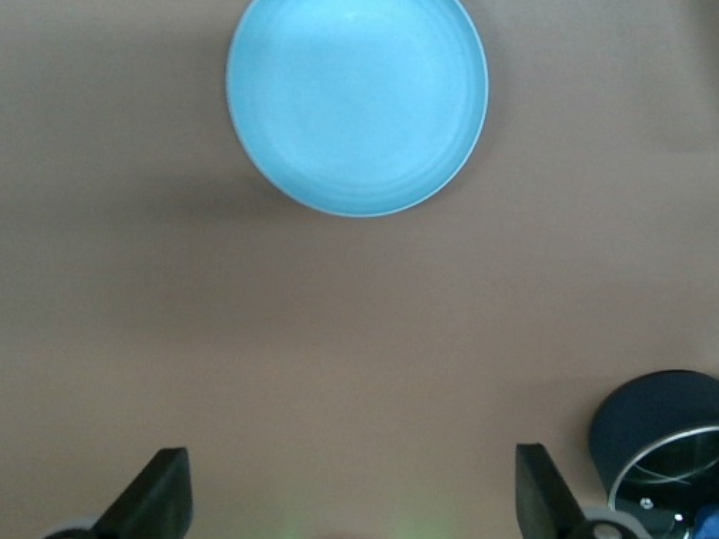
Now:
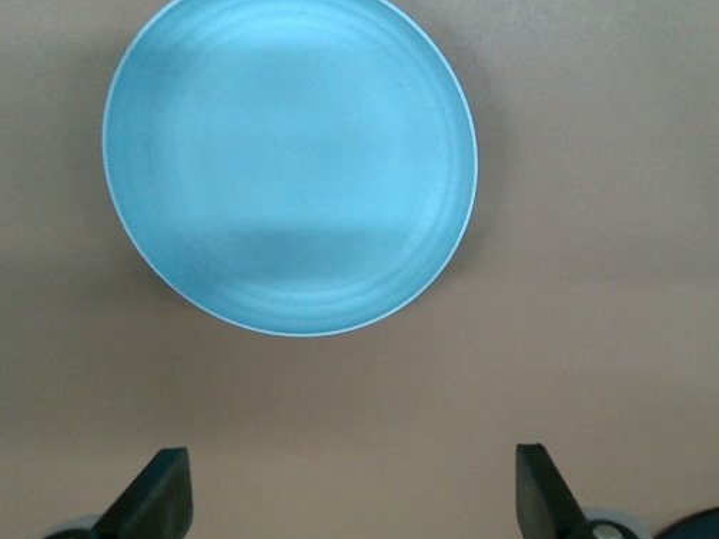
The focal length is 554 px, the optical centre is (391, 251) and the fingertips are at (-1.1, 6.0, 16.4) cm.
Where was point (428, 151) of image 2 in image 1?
[453, 84]
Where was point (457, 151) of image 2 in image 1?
[473, 84]
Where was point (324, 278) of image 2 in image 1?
[374, 176]
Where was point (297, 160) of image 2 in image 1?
[361, 89]
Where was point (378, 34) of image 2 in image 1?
out of view
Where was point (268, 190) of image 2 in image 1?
[339, 111]
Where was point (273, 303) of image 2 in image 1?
[336, 192]
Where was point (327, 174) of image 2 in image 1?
[381, 100]
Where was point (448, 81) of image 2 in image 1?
[470, 33]
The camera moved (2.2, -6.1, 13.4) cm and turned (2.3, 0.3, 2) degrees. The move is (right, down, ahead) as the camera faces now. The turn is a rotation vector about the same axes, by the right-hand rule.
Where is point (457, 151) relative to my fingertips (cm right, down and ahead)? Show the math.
Match in image 1: (473, 84)
Lens distortion: small
Without the rotation = (473, 84) rotated by (-2.3, -0.3, -2) degrees = (464, 105)
Shift in y = 105 − 151 = -46 px
Pixels from centre = 105 − 251 = -146 px
Depth = (focal length × move down − pixels from centre × move ahead) / shift = (554 × (-6.1) − (-146) × 13.4) / (-46) = (-3379.4 − (-1956.4)) / (-46) = -1423 / (-46) = 30.9 cm
Right of the camera = (x − centre x) × depth / focal length = (457 − 391) × 30.9 / 554 = 3.7 cm
Down from the camera = (y − centre y) × depth / focal length = (151 − 251) × 30.9 / 554 = -5.6 cm
From the fingertips = (right, down, depth) − fingertips = (3.7, -5.6, 30.9) − (-1.1, 6.0, 16.4) = (4.8, -11.6, 14.5) cm
Is that point where the fingertips would close? no
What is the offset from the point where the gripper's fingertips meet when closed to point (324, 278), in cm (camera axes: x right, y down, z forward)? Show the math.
Match in image 1: (374, 176)
Lens distortion: small
Without the rotation = (374, 176) rotated by (-2.3, -0.3, -2) degrees = (369, 199)
Shift in y = 199 − 278 = -79 px
Pixels from centre = 199 − 251 = -52 px
Depth = (focal length × move down − pixels from centre × move ahead) / shift = (554 × (-6.1) − (-52) × 13.4) / (-79) = (-3379.4 − (-696.8)) / (-79) = -2682.6 / (-79) = 34.0 cm
Right of the camera = (x − centre x) × depth / focal length = (324 − 391) × 34.0 / 554 = -4.1 cm
Down from the camera = (y − centre y) × depth / focal length = (278 − 251) × 34.0 / 554 = 1.7 cm
From the fingertips = (right, down, depth) − fingertips = (-4.1, 1.7, 34.0) − (-1.1, 6.0, 16.4) = (-3.0, -4.3, 17.6) cm
Is that point where the fingertips would close? no
